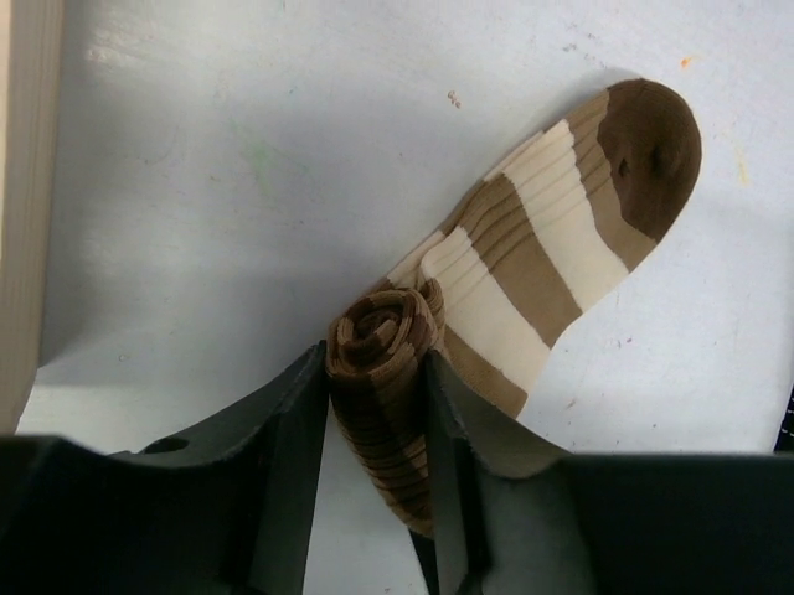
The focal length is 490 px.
Prompt: Seen from the camera, does reaching the tight roll at column 379, row 341 from its right put the hand between the brown-and-cream striped sock at column 546, row 236 and the tight roll at column 379, row 341?
a: no
b: yes
Response: b: yes

Prompt: Does moving the tight roll at column 379, row 341 a short way to the right in the image take it farther from the brown-and-cream striped sock at column 546, row 236?
a: no
b: yes
Response: a: no

